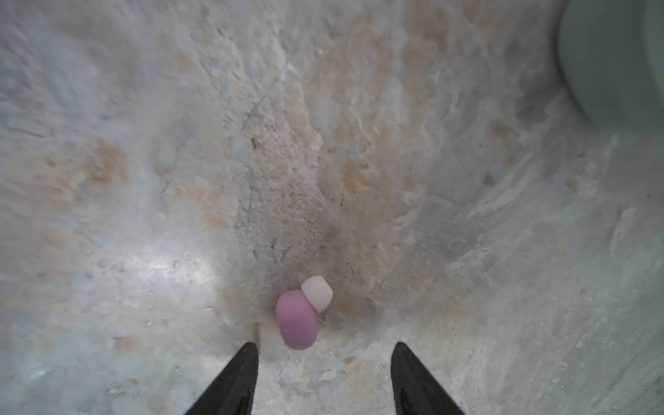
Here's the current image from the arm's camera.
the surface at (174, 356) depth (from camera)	9.6 cm
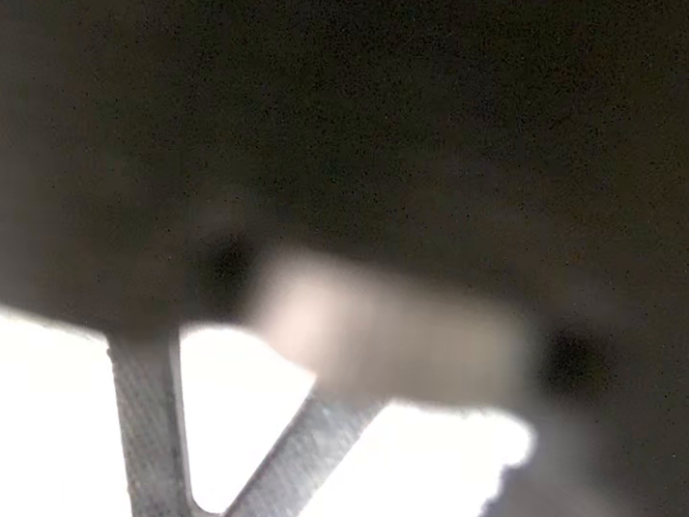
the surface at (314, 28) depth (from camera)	3.0 cm
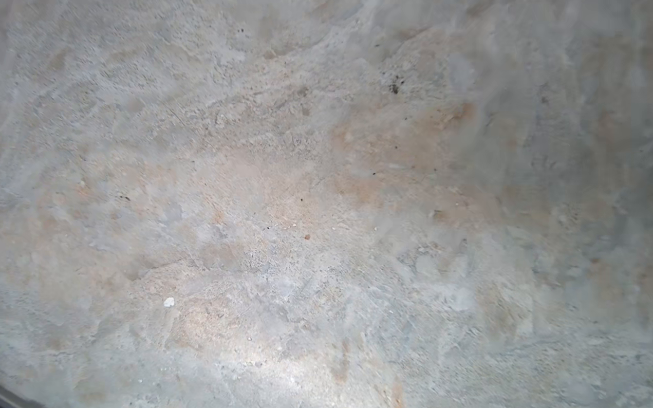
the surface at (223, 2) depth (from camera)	25.3 cm
